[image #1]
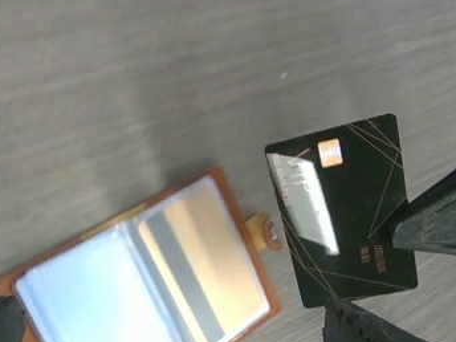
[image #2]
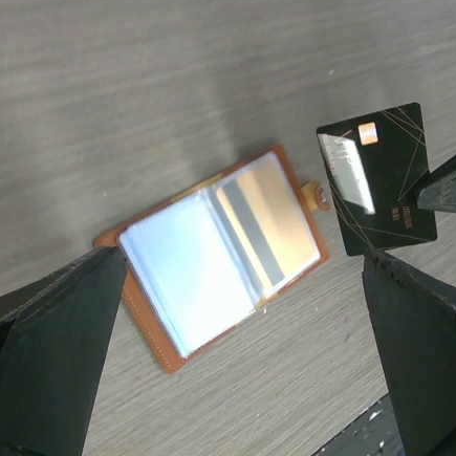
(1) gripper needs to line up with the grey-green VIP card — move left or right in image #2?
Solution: Right.
